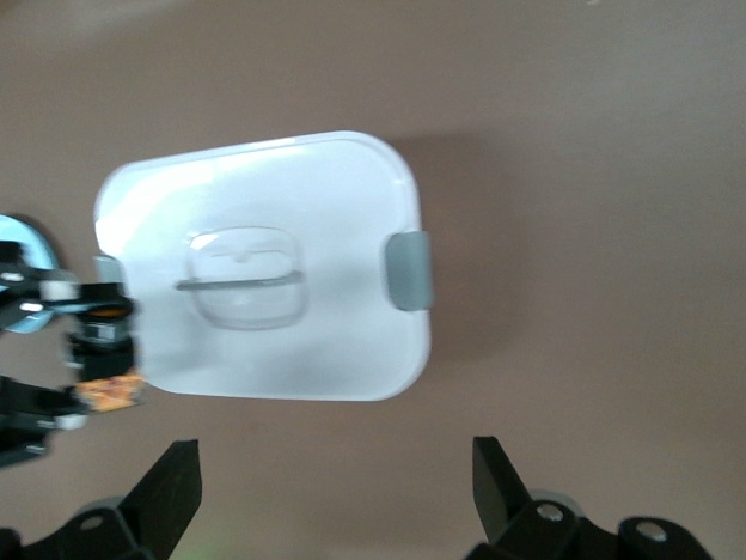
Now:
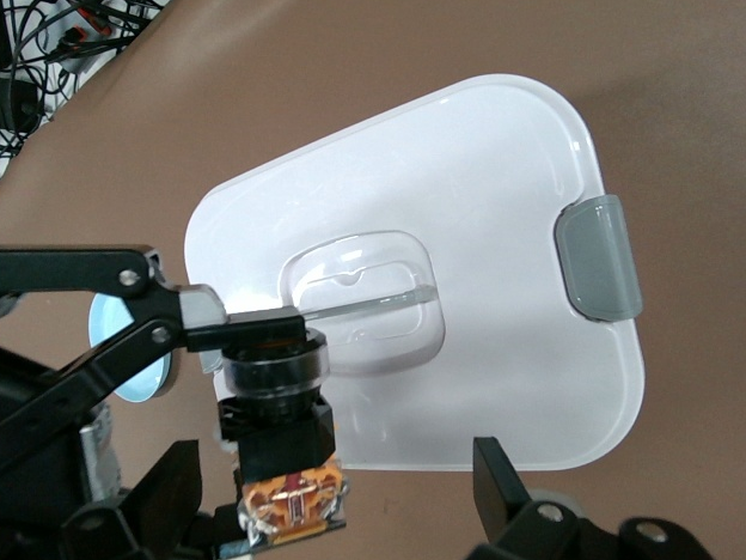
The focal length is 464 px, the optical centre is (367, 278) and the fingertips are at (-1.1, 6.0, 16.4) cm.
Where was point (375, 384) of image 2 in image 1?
[251, 336]
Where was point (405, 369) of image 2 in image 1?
[275, 328]
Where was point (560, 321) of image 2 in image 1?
[378, 307]
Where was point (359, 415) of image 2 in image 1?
[235, 357]
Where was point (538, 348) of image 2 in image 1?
[363, 323]
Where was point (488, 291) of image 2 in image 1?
[337, 282]
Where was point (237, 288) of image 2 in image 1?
[147, 253]
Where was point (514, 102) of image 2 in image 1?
[364, 155]
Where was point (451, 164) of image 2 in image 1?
[320, 190]
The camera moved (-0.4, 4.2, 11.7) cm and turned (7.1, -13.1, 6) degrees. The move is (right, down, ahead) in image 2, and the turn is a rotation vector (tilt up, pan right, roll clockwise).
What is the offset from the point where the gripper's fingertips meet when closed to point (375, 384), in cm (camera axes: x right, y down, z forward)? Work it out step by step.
In image 1: (251, 336)
Lens distortion: small
Without the rotation = (251, 336) rotated by (-7.1, 13.1, -6) degrees = (368, 400)
Shift in y = 400 - 384 = 16 px
Pixels from centre = 400 - 278 = 122 px
Depth = (focal length × move down - pixels from centre × move ahead) / shift = (464 × 4.2 - 122 × 11.7) / 16 = (1948.8 - 1427.4) / 16 = 521.4 / 16 = 32.6 cm
Right of the camera = (x - centre x) × depth / focal length = (375 - 367) × 32.6 / 464 = 0.6 cm
Down from the camera = (y - centre y) × depth / focal length = (384 - 278) × 32.6 / 464 = 7.4 cm
From the fingertips = (right, down, depth) - fingertips = (0.6, 7.4, 32.6) - (-1.1, 6.0, 16.4) = (1.7, 1.4, 16.2) cm
Is that point where the fingertips would close? no
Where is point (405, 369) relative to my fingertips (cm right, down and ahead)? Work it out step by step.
In image 1: (275, 328)
Lens distortion: small
Without the rotation = (275, 328) rotated by (-7.1, 13.1, -6) degrees = (390, 390)
Shift in y = 390 - 369 = 21 px
Pixels from centre = 390 - 278 = 112 px
Depth = (focal length × move down - pixels from centre × move ahead) / shift = (464 × 4.2 - 112 × 11.7) / 21 = (1948.8 - 1310.4) / 21 = 638.4 / 21 = 30.4 cm
Right of the camera = (x - centre x) × depth / focal length = (405 - 367) × 30.4 / 464 = 2.5 cm
Down from the camera = (y - centre y) × depth / focal length = (369 - 278) × 30.4 / 464 = 6.0 cm
From the fingertips = (right, down, depth) - fingertips = (2.5, 6.0, 30.4) - (-1.1, 6.0, 16.4) = (3.6, 0.0, 14.0) cm
Is that point where the fingertips would close? no
